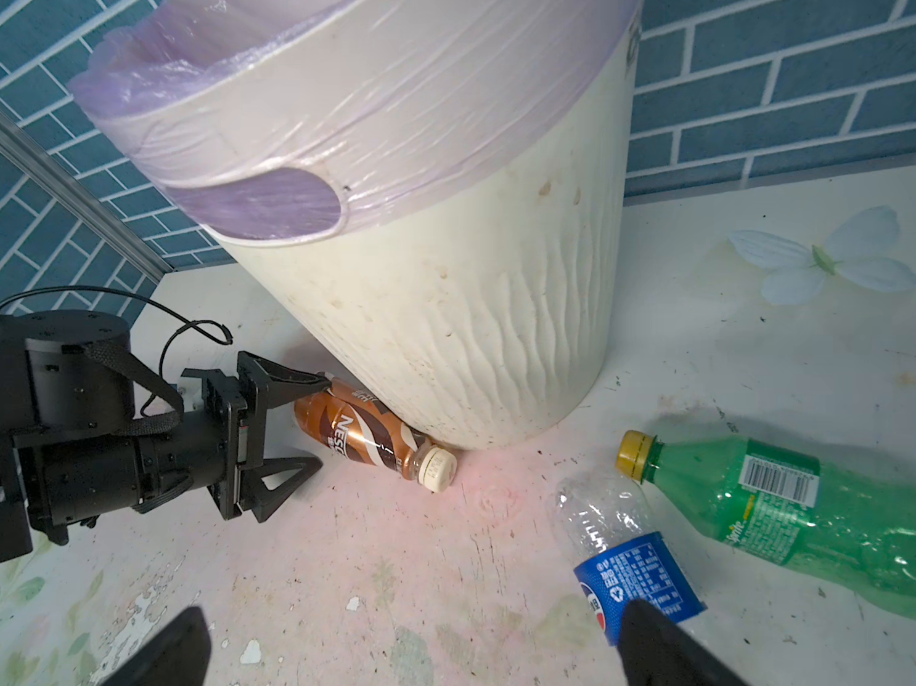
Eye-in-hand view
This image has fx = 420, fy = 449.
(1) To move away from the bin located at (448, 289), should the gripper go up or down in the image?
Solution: Down
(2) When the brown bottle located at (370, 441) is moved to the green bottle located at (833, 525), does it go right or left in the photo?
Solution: Right
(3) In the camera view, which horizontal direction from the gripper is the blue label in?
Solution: Right
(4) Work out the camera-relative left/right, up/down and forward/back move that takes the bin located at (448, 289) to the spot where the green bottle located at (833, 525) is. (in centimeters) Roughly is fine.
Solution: Right by 19 centimeters, down by 11 centimeters, forward by 2 centimeters
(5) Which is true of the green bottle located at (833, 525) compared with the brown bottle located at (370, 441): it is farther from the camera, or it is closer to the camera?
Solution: Closer
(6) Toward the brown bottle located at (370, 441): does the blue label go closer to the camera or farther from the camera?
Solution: Farther
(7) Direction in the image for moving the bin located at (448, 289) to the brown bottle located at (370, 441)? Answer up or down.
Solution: Down
